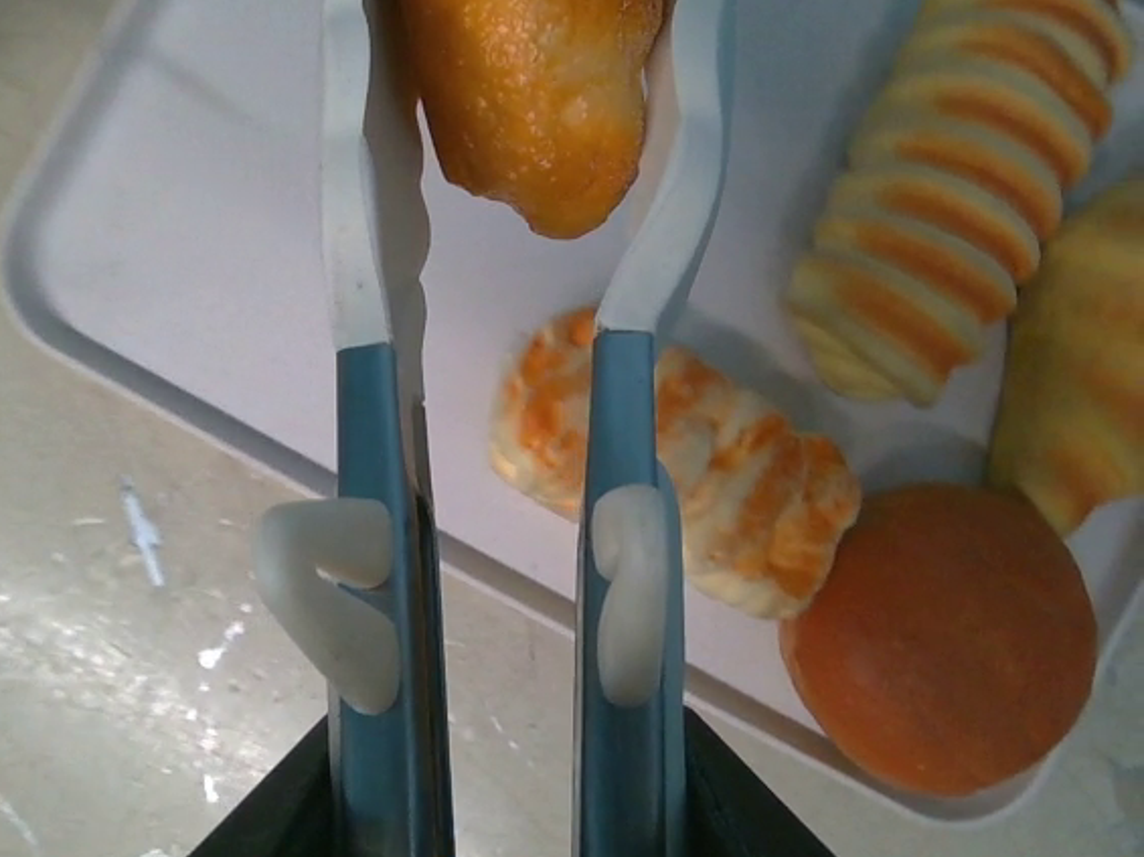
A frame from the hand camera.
Operator: Where the round bun near x=938, y=655 currently is, that's where the croissant near x=1070, y=422 should go; what's the move in the camera's left/right, up/down and forward/back directions?
[a] 2 in left / 3 in down / 1 in back
[b] 2 in left / 3 in up / 1 in back
[c] 2 in right / 3 in up / 1 in back
[d] 2 in right / 3 in down / 1 in back
Robot: a
Operator: Is the round bun too wide for the fingers, given they open to 1.5 in?
[a] No
[b] Yes
Robot: b
